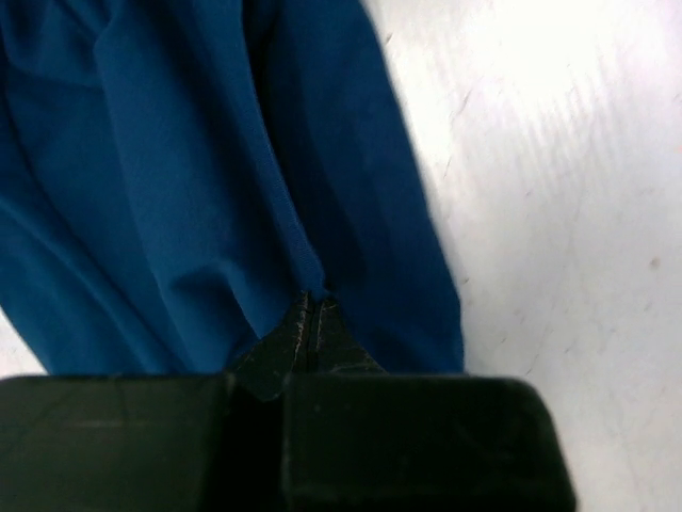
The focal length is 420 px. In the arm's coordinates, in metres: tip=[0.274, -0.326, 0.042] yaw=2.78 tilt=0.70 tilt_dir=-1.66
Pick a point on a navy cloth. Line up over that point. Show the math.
Navy cloth: pixel (207, 162)
Going straight down, the gripper lands at: (331, 291)
Offset right in the picture: about -0.040 m
Offset up in the picture: about 0.050 m
Picture right, in the arm's axes = (cos(yaw), sin(yaw)) = (cos(2.78), sin(2.78)) = (-0.935, 0.354)
Picture up, in the arm's axes = (-sin(yaw), cos(yaw)) = (-0.354, -0.935)
Move = offset right * picture right + offset up * picture up = -0.040 * (-0.935, 0.354) + 0.050 * (-0.354, -0.935) = (0.020, -0.061) m
Goal = tip + move = (0.274, -0.326) + (0.020, -0.061) = (0.294, -0.387) m
Distance to move = sqrt(0.020^2 + (-0.061)^2) = 0.064 m
Lined up already (within 0.02 m)? 0.064 >= 0.02, so no
